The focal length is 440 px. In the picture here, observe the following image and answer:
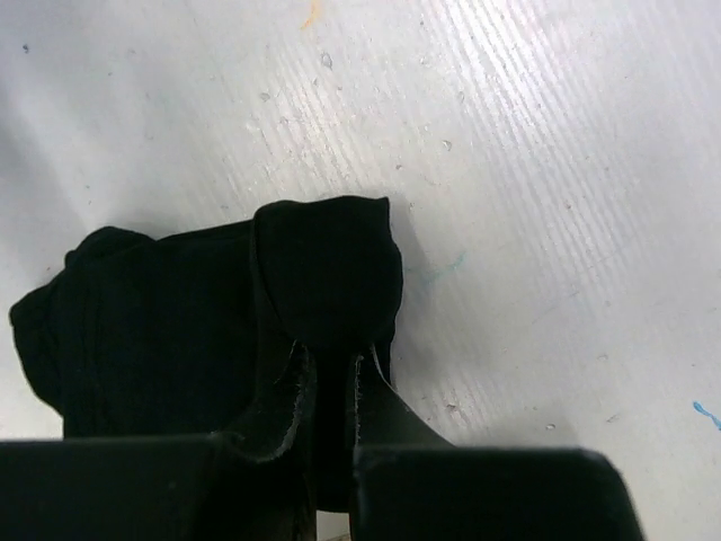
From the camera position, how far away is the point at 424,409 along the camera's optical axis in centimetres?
16.6

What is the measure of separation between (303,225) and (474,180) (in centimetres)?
5.9

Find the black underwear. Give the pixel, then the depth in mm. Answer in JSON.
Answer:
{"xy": [169, 327], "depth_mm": 161}

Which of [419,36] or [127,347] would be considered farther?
[127,347]

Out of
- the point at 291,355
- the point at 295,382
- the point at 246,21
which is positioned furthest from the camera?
the point at 246,21

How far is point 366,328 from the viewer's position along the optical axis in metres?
0.139

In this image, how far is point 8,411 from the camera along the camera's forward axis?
19.4cm

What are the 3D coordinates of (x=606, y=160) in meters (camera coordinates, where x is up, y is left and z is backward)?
(0.036, -0.076, -0.139)

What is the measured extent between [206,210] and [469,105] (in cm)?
9.9

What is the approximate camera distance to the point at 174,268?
15.8 centimetres

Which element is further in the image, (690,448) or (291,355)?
(690,448)

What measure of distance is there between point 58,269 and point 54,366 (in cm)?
3.9

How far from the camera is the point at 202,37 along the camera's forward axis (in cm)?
14.9

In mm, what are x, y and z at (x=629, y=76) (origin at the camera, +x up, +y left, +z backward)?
(61, -81, -134)

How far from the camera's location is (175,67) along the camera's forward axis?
152 millimetres

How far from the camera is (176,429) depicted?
0.166m

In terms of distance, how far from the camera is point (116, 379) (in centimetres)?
16.6

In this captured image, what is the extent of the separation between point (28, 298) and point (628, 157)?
0.226 meters
